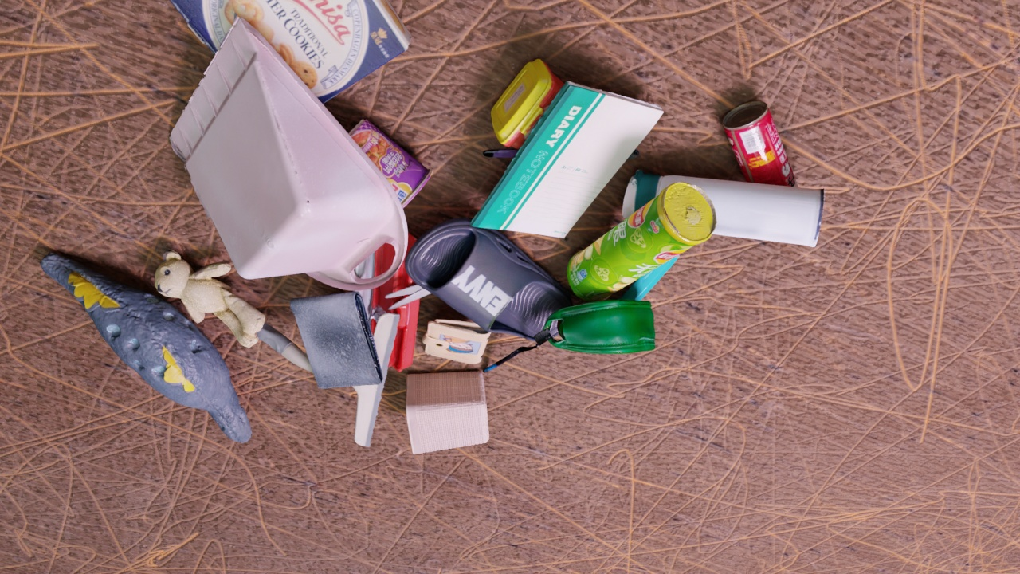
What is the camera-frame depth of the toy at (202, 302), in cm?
92.8
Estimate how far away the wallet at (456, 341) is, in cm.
99.0
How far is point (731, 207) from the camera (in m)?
0.829
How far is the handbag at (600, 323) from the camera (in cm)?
95.1
